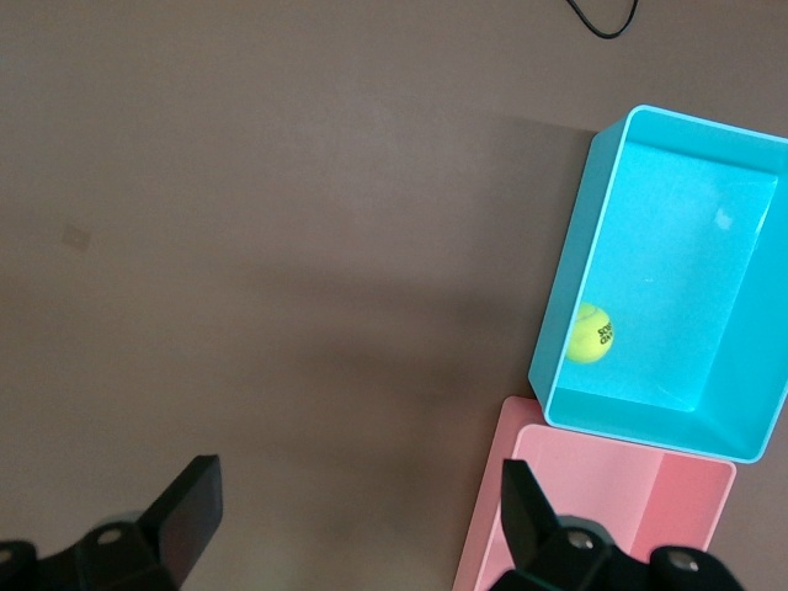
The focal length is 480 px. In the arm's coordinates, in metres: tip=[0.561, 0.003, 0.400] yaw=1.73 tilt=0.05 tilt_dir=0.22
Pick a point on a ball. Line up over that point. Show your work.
Ball: at (592, 331)
Spot straight below the gripper: (383, 292)
Offset right in the image ≈ 0.231 m
Offset up in the image ≈ -0.040 m
Image right, in the arm's axes = (cos(yaw), sin(yaw)) = (cos(1.73), sin(1.73)) = (-0.159, 0.987)
Image up, in the arm's axes = (-sin(yaw), cos(yaw)) = (-0.987, -0.159)
Move = offset right · image right + offset up · image up = 0.231 · (-0.159, 0.987) + (-0.040) · (-0.987, -0.159) = (0.003, 0.234) m
New position = tip + move = (0.561, 0.003) + (0.003, 0.234) = (0.564, 0.237) m
Distance to move = √(0.003² + 0.234²) = 0.234 m
Lined up already (within 0.02 m)? 0.234 ≥ 0.02, so no
